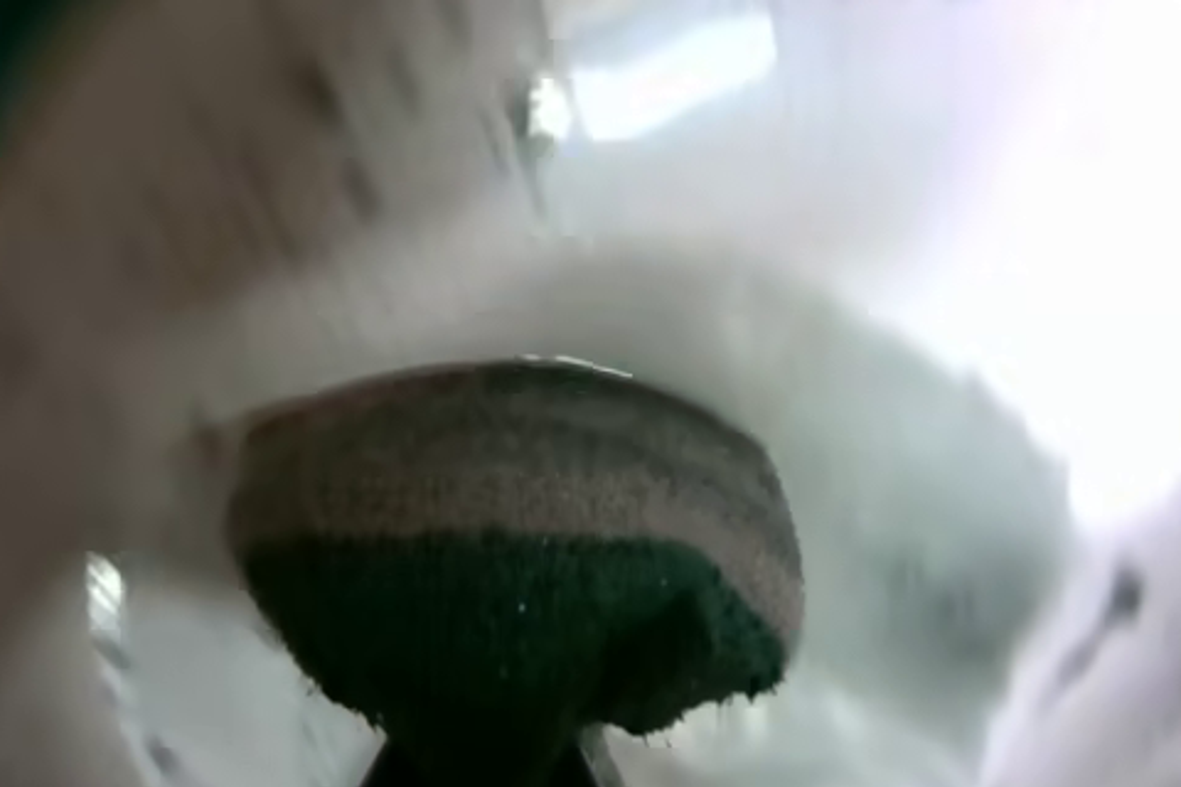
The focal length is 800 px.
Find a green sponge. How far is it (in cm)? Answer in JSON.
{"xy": [510, 527], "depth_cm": 7.4}
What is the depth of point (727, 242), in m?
0.07
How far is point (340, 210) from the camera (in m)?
0.07
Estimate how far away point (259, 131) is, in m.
0.07
